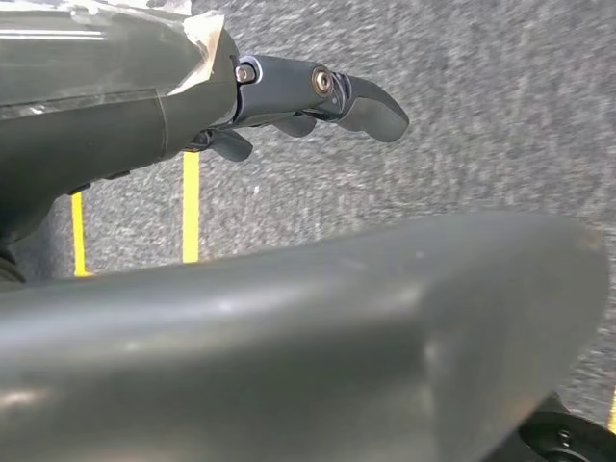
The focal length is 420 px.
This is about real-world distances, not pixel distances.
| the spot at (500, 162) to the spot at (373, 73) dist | 10.0 cm. |
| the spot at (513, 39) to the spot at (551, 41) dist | 1.9 cm. |
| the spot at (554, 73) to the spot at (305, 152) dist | 16.1 cm. |
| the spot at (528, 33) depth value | 23.1 cm. |
